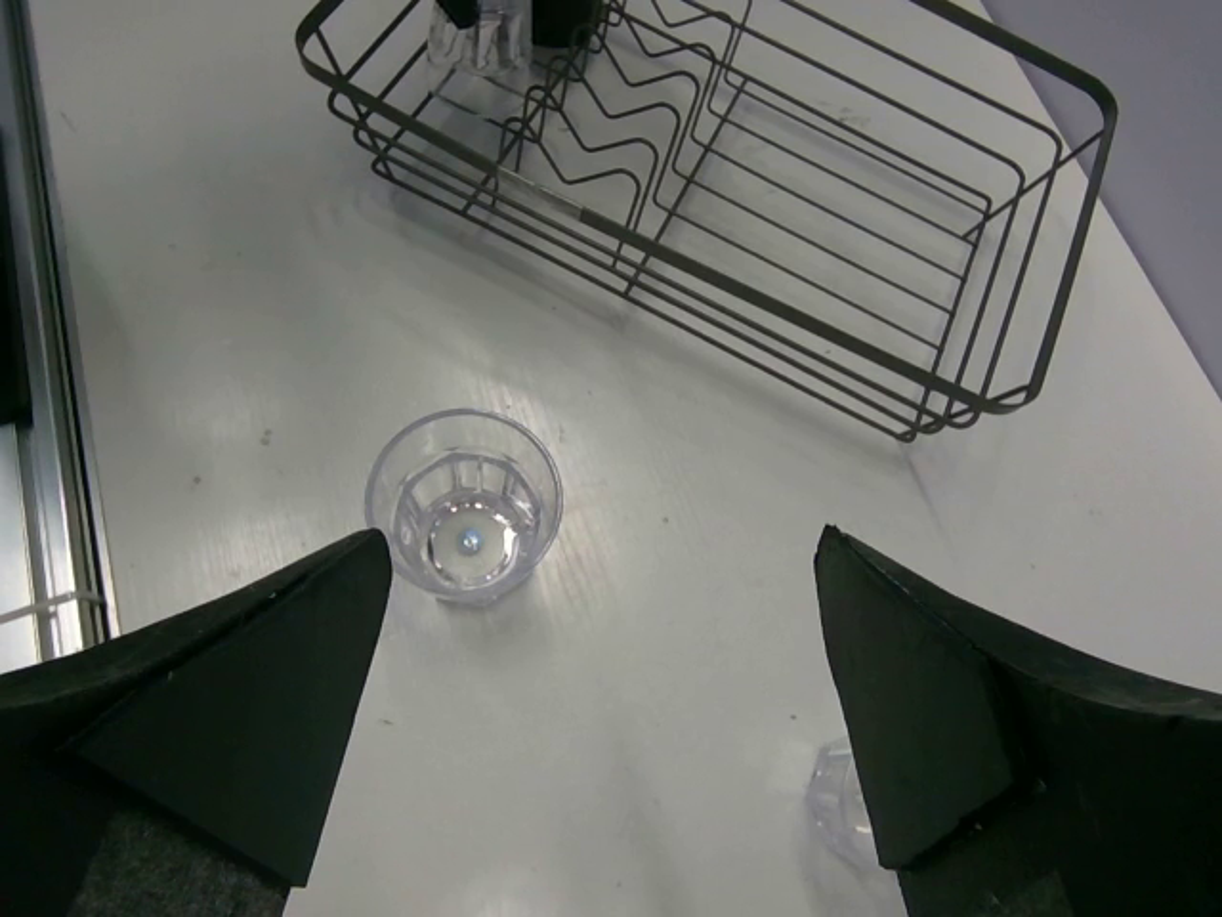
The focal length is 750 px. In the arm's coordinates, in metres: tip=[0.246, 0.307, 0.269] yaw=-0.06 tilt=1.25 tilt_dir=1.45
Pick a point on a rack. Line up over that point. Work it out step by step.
Rack: at (764, 213)
Spot straight below the gripper: (538, 668)
Error right in the picture ≈ 0.139 m
Error up in the picture ≈ 0.300 m
Picture right, in the arm's axes = (cos(yaw), sin(yaw)) = (cos(-0.06), sin(-0.06)) = (0.998, -0.060)
Picture up, in the arm's axes = (-sin(yaw), cos(yaw)) = (0.060, 0.998)
Move = error right × picture right + error up × picture up = 0.139 × (0.998, -0.060) + 0.300 × (0.060, 0.998) = (0.157, 0.291) m
Goal = tip + move = (0.246, 0.307) + (0.157, 0.291) = (0.403, 0.598) m
Length of the move = √(0.157² + 0.291²) = 0.331 m
Lined up before moving (within 0.02 m)? 0.331 ≥ 0.02, so no
